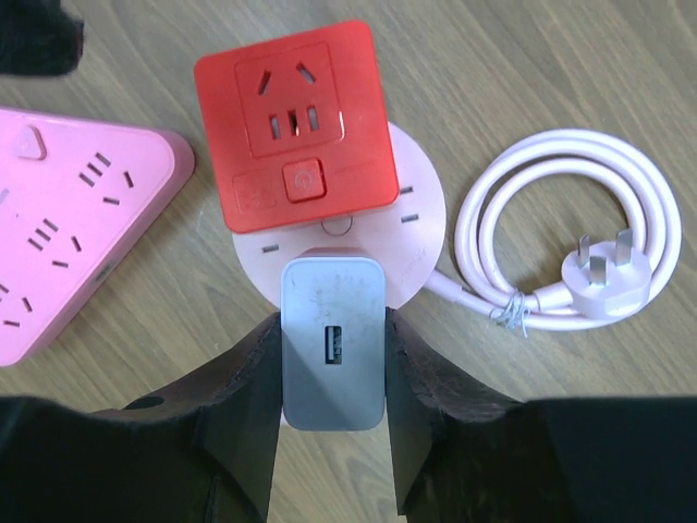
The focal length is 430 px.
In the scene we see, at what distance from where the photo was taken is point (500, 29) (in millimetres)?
210

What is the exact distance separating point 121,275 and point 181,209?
0.05 m

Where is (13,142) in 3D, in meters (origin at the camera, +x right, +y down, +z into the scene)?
(-0.153, -0.056, 0.194)

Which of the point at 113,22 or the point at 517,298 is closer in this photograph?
the point at 517,298

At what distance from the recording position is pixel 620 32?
0.20 meters

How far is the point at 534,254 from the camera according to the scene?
0.22m

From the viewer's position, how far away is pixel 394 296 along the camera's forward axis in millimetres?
199

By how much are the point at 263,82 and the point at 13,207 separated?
0.15 m

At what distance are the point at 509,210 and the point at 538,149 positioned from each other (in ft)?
0.11

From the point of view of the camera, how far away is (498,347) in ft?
0.74

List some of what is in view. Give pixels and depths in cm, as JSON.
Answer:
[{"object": "three-pin plug", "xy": [602, 270], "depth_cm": 18.9}, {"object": "grey plug", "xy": [332, 354], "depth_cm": 13.1}, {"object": "red socket cube", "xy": [294, 126], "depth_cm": 13.9}]

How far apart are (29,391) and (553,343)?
30.0 cm

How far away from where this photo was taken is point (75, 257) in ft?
0.69

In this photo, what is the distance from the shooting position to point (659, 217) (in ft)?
0.66

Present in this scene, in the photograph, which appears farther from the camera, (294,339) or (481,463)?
(294,339)

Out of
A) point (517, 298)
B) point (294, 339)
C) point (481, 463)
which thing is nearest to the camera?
point (481, 463)

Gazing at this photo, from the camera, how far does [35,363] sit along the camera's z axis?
0.25 metres

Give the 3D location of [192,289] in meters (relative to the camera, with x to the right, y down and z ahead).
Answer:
(-0.087, 0.014, 0.237)
